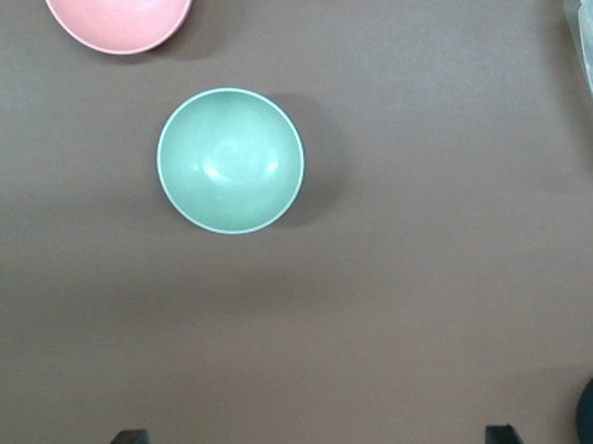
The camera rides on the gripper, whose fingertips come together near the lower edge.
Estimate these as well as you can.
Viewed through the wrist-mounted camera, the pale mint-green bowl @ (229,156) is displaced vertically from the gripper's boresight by 0.084 m up.
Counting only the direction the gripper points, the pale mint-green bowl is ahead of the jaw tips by 0.423 m.
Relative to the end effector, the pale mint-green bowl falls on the left.
